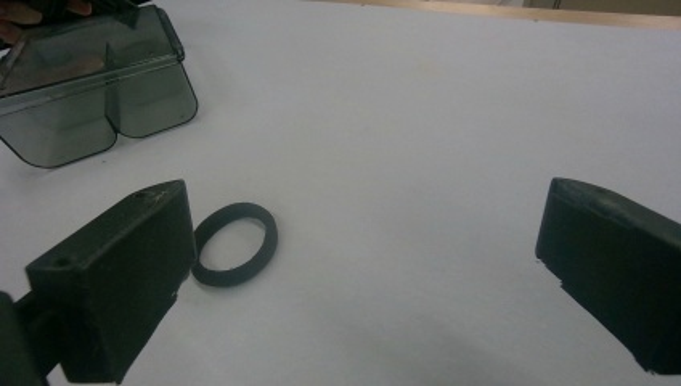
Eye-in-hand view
Q1. Estimate depth: point <381, 333>. I need it in cm.
A1. around 13.2 cm

Q2. Please identify which of point <514, 336> and point <52, 151> is nearest the camera.
A2. point <514, 336>

Q3. For the log: distance between point <497, 324> and point <381, 333>, in cm?
A3. around 4.3 cm

Q4. Point <497, 324> vs point <429, 52>: is the first one farther from the camera?
A4. no

Q5. What is the distance between the camera and point <662, 57>, in cm?
A5. around 25.7 cm

